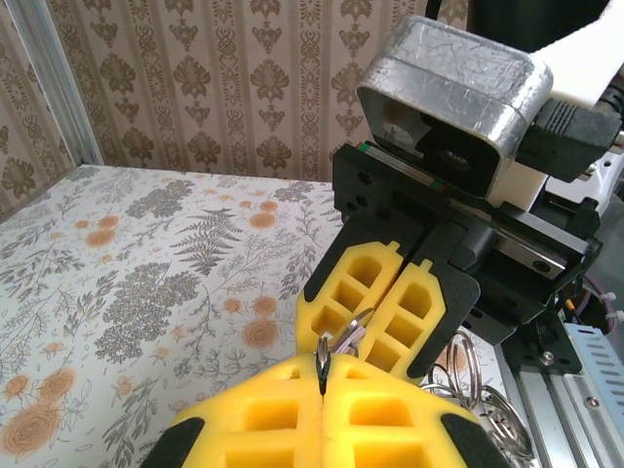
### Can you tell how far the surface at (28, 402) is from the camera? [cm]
~35.6 centimeters

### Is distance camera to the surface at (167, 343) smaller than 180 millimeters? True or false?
false

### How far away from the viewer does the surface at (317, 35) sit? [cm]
~59.6 centimeters

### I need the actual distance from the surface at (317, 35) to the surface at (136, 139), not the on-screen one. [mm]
~420 millimeters

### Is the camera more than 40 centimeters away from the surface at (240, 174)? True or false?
true

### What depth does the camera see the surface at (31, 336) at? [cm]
~41.5 centimeters

